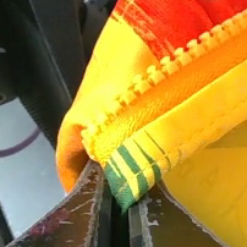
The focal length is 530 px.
Who's farther from the camera here, the surface at (15, 244) or the surface at (168, 99)? Answer in a sentence.
Answer:
The surface at (168, 99) is further away.
How far does the surface at (211, 182) lie from the point of view of this shot? Answer in a sentence.
Answer:
It's 142 millimeters away.
Determine whether the surface at (169, 65) is located at a distance greater than 52 millimeters from the camera. Write 1 for yes and 0 for no.
Answer:
1
Quick one: depth of the surface at (8, 10)? Tell me briefly.
Answer:
181 millimeters from the camera.
So how far away from us is the surface at (227, 55) in this picture? Tell me briefly.
Answer:
Estimated at 118 millimeters.
dist the surface at (211, 182) to the surface at (15, 244)? Tell me briefly.
Answer:
Just about 70 millimeters.
Quick one: depth of the surface at (4, 98)? Tell me briefly.
Answer:
Depth: 208 millimeters.
